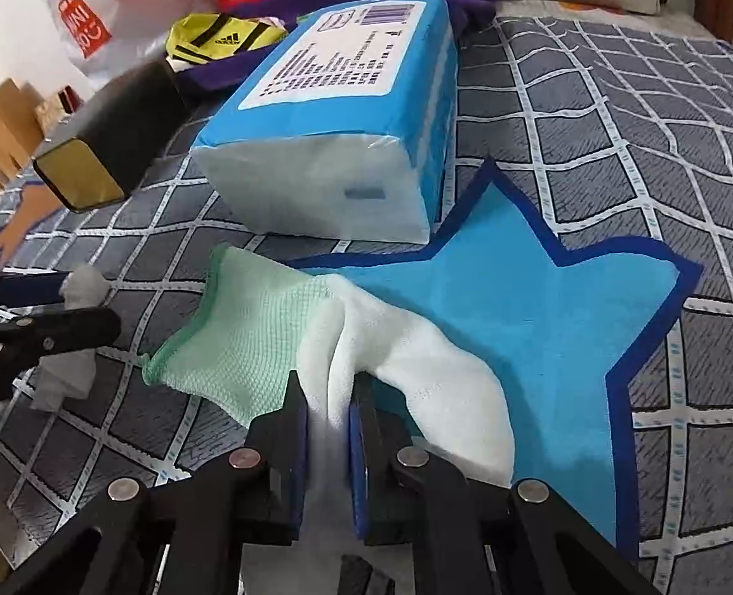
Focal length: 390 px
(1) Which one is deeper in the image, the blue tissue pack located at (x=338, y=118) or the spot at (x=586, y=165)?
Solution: the spot at (x=586, y=165)
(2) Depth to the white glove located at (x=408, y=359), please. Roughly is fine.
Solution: about 11 centimetres
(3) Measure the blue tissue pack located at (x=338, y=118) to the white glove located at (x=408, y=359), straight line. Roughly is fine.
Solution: about 8 centimetres
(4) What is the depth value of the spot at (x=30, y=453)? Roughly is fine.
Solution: about 13 centimetres
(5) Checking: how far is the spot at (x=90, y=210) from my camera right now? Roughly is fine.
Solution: about 24 centimetres
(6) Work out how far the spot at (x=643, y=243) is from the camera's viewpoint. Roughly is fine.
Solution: about 11 centimetres
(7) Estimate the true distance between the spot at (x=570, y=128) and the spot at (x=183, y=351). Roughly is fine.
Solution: about 21 centimetres
